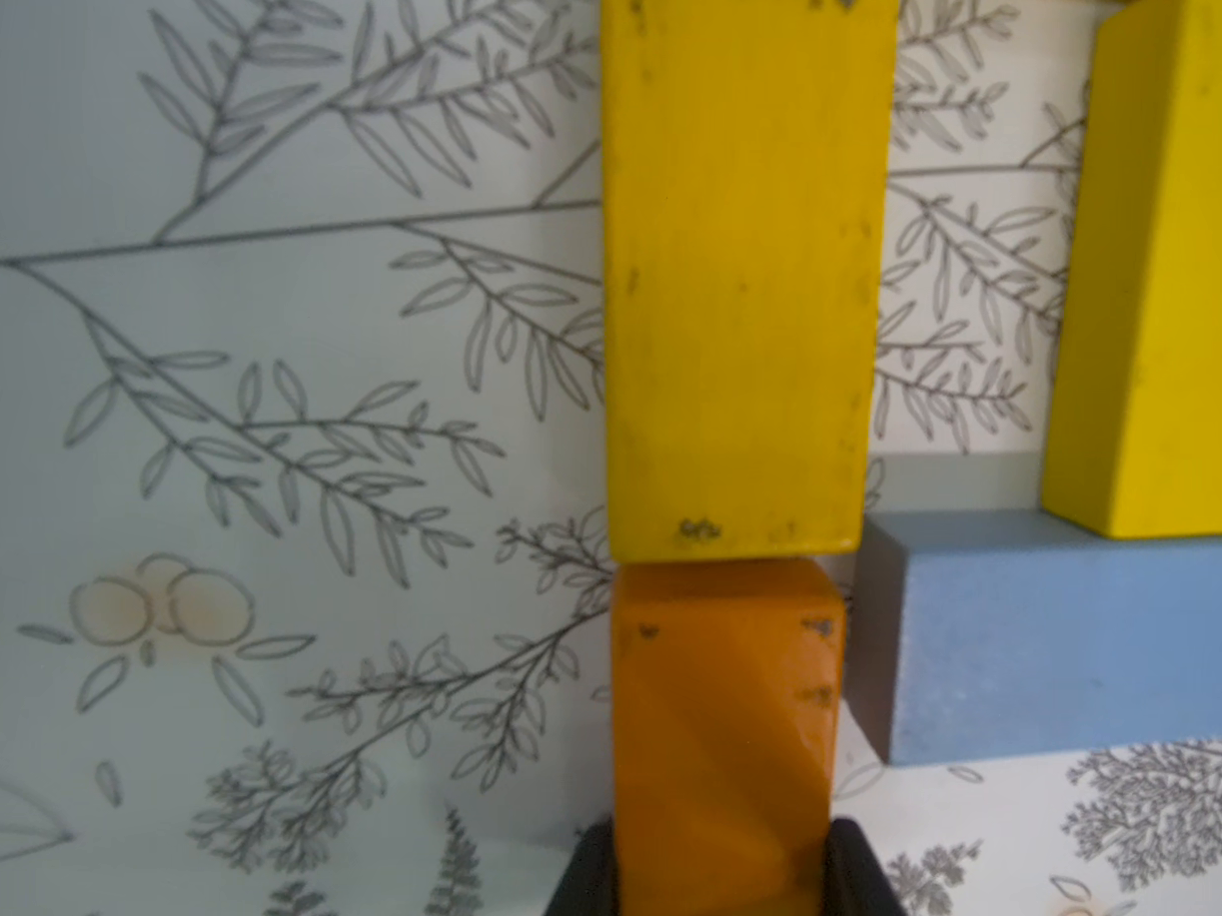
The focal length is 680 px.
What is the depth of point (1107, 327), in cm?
8.5
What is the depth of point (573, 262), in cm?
8.0
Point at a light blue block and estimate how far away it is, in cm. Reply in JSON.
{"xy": [1079, 647], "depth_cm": 8.7}
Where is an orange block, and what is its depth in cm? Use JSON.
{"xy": [721, 707], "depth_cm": 7.8}
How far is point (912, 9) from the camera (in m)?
0.081
